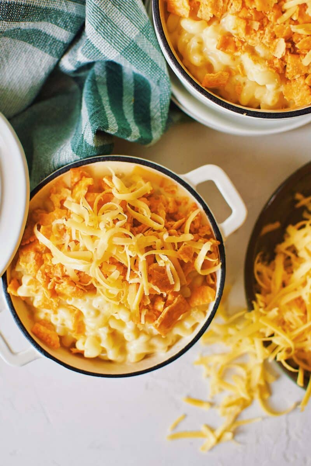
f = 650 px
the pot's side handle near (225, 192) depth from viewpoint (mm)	373
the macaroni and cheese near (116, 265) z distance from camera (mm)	356
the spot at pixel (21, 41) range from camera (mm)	384
